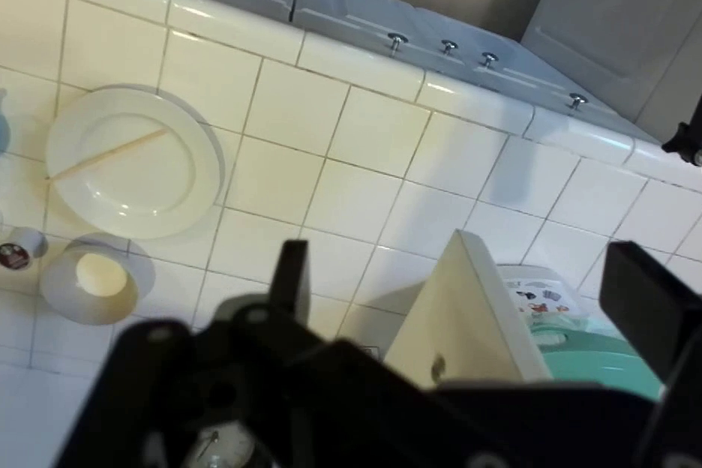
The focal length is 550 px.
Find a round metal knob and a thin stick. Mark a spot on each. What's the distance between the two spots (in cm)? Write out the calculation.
Round metal knob: at (398, 37), depth ≈ 78.9 cm
Thin stick: at (151, 136), depth ≈ 68.6 cm
Offset in the image plane ≈ 35.1 cm
Depth offset = 78.9 - 68.6 = 10.3 cm
Straight-line distance = √(offset in the image plane² + depth offset²) = √(35.1² + 10.3²) = 36.6 cm
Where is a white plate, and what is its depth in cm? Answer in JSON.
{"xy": [141, 195], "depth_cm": 72.4}
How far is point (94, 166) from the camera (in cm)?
70.0
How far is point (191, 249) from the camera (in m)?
0.781
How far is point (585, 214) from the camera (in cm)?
79.4
